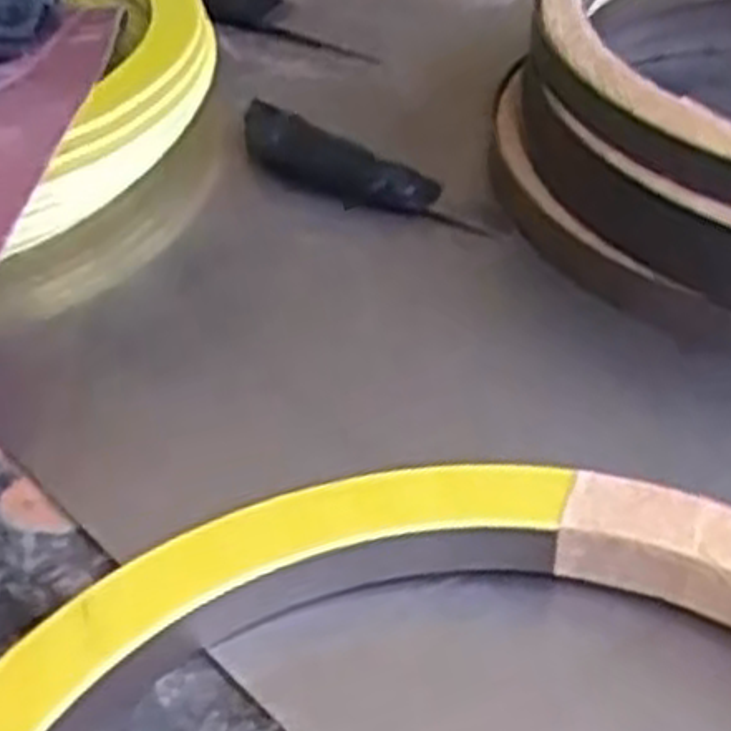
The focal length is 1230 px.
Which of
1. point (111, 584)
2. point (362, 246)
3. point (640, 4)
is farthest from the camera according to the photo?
point (640, 4)

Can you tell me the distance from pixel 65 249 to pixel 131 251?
26mm

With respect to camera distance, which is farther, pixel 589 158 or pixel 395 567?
pixel 589 158

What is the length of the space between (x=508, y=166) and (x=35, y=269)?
0.153 m

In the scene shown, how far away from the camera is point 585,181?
36.7 centimetres

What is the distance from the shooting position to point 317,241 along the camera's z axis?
40.3cm

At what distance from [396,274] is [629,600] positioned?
14.7 centimetres

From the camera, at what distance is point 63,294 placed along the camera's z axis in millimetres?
385

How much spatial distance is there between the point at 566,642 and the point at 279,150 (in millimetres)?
216

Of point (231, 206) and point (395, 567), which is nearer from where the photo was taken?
point (395, 567)

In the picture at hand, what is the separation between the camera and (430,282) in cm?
38.4

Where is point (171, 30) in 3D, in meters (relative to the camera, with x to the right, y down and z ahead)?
(-0.066, -0.115, 0.425)

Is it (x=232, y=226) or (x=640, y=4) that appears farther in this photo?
(x=640, y=4)

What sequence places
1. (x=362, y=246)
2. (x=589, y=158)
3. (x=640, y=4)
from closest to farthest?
(x=589, y=158) → (x=362, y=246) → (x=640, y=4)

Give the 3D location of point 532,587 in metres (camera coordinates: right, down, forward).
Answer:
(0.039, 0.051, 0.282)

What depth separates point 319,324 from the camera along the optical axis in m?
0.384

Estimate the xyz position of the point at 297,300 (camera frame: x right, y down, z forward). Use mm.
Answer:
(-21, -20, 383)

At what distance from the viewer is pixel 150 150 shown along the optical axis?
1.339 feet

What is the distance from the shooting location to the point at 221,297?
0.383 meters

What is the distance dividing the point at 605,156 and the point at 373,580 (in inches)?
5.85

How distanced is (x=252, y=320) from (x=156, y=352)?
1.20 inches

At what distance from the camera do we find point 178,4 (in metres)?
0.446

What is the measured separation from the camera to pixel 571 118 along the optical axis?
1.232 ft
